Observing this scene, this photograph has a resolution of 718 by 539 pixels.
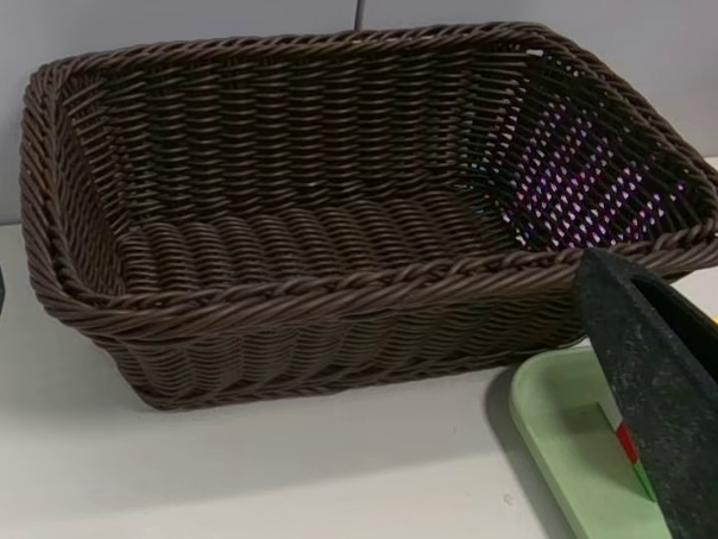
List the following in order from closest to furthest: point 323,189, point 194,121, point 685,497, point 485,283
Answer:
point 685,497 < point 485,283 < point 194,121 < point 323,189

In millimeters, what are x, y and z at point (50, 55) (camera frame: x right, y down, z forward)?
(-163, -114, 387)

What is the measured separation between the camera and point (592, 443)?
37.1cm

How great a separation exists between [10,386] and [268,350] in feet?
0.460

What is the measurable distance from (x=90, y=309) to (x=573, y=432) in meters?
0.230

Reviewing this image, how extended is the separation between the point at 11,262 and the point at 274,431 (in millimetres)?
190

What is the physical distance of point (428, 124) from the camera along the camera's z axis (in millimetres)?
471

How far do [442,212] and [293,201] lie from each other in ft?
0.294

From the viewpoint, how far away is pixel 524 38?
45.1cm

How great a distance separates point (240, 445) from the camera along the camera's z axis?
34.5 cm

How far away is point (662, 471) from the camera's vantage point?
0.340 feet

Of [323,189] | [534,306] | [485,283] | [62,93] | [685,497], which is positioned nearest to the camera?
[685,497]

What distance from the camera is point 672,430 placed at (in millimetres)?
102

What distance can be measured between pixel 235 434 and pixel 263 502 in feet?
0.124

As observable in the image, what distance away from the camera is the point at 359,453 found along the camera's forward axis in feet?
1.152

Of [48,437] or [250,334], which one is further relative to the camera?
[48,437]

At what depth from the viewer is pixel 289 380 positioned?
13.87 inches

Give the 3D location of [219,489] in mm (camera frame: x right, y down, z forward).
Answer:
(-61, 96, 326)

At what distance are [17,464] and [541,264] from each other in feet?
0.782

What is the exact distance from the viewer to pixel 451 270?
0.302 metres

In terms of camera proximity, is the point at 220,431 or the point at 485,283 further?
the point at 220,431

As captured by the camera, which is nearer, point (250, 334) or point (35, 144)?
point (250, 334)

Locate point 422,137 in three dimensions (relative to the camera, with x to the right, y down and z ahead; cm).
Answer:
(3.5, -7.8, 47.4)
